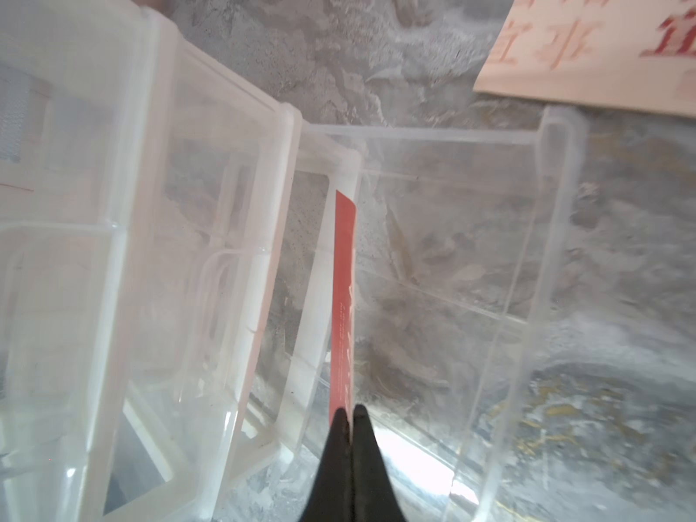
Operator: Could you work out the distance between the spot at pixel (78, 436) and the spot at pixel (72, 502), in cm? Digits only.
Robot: 2.3
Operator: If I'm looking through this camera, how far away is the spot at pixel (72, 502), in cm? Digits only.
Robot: 11.0
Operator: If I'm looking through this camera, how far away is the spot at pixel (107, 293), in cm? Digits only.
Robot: 10.8
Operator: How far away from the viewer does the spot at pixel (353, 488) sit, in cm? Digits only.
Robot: 6.3
